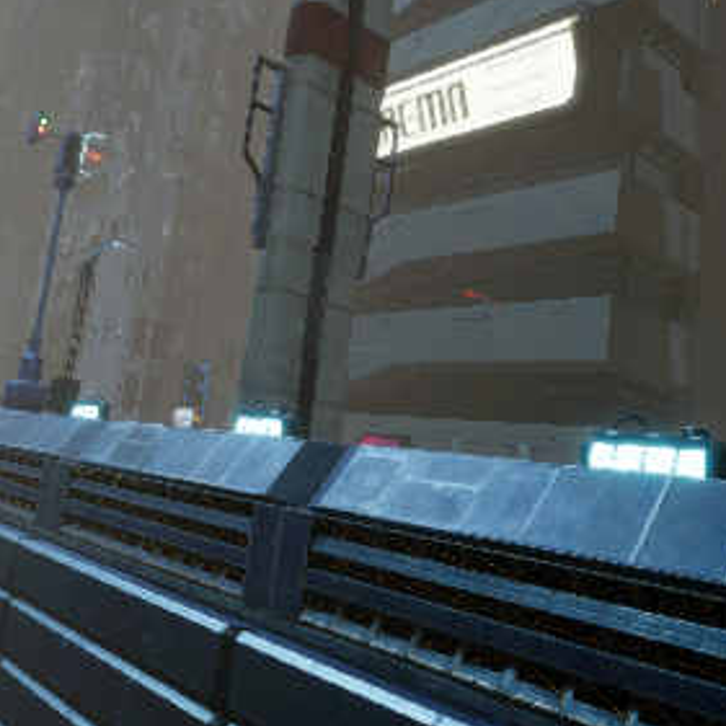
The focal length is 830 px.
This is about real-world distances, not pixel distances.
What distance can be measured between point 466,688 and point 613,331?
13813mm

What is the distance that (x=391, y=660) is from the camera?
26.5ft

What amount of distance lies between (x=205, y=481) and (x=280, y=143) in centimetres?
683

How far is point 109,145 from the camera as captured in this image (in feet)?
165

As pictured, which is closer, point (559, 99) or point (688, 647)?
point (688, 647)

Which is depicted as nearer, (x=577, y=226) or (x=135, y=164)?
(x=577, y=226)

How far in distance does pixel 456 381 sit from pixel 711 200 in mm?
8038

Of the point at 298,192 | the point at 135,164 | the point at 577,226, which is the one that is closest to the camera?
the point at 298,192

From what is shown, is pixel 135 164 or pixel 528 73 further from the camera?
pixel 135 164

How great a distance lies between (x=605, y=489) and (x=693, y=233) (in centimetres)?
1712

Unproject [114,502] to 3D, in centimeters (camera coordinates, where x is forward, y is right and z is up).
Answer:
(1243, -388, -215)

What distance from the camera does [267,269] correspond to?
1438cm

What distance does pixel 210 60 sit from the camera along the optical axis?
148 feet

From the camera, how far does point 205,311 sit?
46.4 meters

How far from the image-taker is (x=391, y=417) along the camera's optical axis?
23.9 meters

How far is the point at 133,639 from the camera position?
10.3 metres

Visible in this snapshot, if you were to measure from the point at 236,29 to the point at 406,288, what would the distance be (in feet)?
97.0

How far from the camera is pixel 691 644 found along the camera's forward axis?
6340 mm

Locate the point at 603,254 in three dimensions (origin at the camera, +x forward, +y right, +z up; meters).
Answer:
(21.80, 5.68, 2.75)

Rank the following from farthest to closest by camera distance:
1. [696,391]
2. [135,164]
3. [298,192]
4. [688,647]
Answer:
[135,164] > [696,391] > [298,192] > [688,647]

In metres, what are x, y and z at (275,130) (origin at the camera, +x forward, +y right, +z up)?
(14.60, -1.63, 4.19)

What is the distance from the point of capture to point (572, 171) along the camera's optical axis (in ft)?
75.3

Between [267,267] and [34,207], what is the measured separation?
1863 inches
